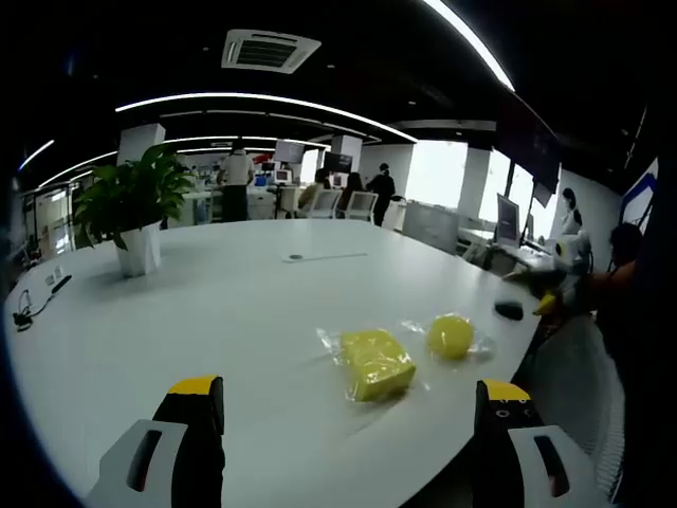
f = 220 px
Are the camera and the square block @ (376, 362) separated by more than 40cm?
No.

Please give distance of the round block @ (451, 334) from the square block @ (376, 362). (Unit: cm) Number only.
14.6

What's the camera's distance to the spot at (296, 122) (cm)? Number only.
484.6

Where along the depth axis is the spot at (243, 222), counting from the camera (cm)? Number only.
97.0

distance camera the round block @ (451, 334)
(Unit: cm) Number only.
31.7

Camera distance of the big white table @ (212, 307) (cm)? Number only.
35.0

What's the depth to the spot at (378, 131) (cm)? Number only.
516.7

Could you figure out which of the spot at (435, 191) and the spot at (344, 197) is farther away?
spot at (435, 191)

